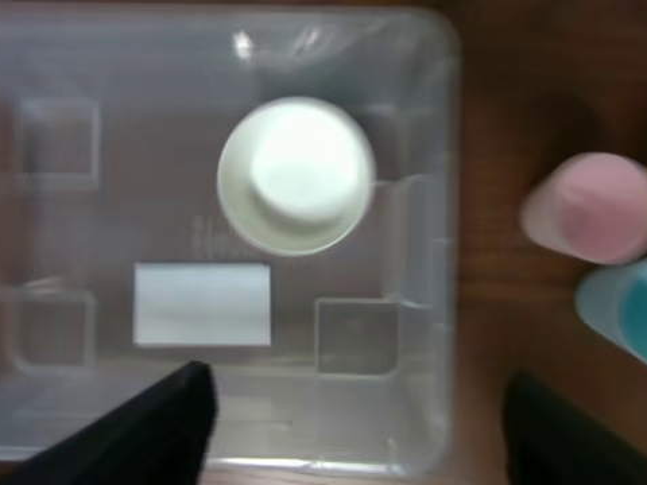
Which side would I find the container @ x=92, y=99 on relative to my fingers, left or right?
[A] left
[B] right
A

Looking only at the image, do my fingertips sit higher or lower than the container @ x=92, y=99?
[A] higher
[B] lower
B

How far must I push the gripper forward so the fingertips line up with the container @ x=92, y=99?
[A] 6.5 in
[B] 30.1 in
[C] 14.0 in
C

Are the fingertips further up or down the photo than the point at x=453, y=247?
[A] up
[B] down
B

